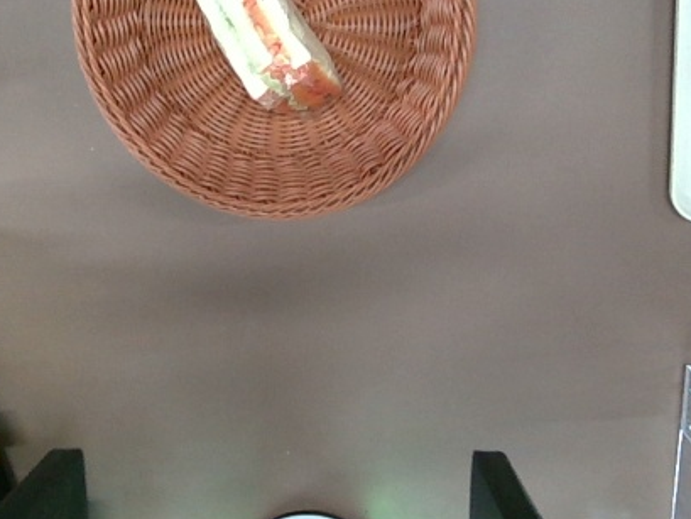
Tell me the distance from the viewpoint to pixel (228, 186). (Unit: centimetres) Roughly 52.7 centimetres from the viewpoint.
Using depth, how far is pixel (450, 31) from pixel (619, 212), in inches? About 9.1 inches.
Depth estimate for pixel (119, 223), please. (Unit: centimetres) Looks like 58.3 centimetres.
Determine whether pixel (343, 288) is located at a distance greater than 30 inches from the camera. No.
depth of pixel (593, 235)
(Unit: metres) Looks like 0.589 metres.
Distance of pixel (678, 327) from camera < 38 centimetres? No.
